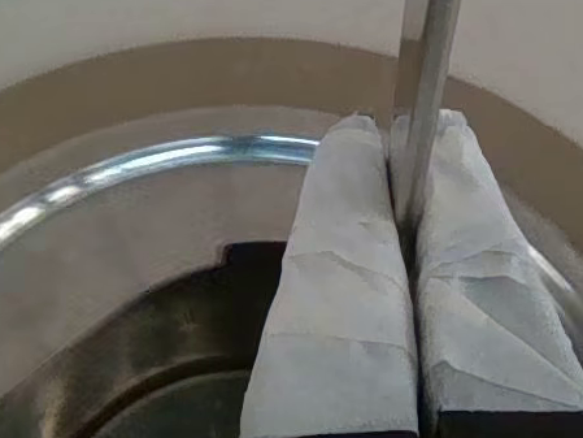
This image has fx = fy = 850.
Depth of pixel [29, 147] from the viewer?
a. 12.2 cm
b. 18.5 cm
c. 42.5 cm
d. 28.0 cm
d
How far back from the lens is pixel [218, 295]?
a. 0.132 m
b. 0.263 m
b
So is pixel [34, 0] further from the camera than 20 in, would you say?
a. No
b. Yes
a
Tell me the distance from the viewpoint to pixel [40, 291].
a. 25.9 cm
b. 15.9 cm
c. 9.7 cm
a
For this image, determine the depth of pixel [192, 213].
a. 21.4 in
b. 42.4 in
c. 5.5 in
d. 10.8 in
d
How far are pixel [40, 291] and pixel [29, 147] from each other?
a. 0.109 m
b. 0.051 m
b
